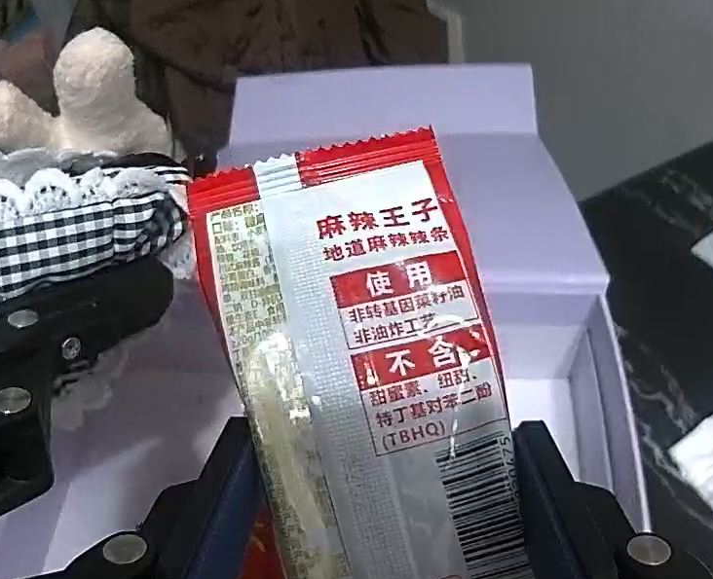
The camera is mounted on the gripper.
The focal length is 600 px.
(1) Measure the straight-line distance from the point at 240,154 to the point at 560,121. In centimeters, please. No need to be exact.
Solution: 38 centimeters
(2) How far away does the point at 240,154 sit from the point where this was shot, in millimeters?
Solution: 396 millimeters
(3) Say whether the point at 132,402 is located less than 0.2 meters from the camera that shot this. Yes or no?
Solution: no
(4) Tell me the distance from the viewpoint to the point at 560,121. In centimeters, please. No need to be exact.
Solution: 61 centimeters
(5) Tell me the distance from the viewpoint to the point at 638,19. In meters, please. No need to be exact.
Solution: 0.44 meters
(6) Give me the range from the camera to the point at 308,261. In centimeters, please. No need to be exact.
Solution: 12 centimeters
